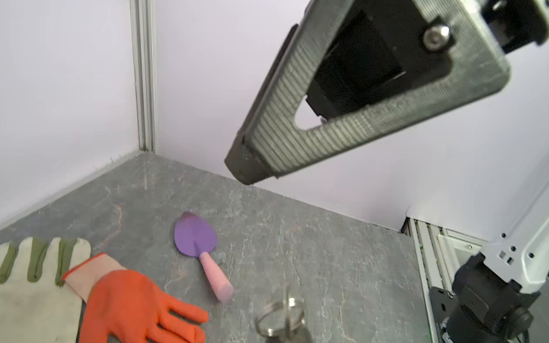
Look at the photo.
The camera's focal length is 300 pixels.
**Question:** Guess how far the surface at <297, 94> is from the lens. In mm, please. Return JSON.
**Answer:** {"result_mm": 83}

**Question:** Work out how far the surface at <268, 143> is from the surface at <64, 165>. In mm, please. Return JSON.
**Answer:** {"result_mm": 701}

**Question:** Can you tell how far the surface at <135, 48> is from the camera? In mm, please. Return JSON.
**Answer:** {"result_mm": 733}

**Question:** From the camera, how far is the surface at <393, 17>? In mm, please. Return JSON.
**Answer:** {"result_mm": 92}

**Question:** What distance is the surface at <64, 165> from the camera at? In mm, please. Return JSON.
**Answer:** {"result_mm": 632}

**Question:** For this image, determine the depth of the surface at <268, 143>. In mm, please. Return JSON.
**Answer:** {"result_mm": 82}

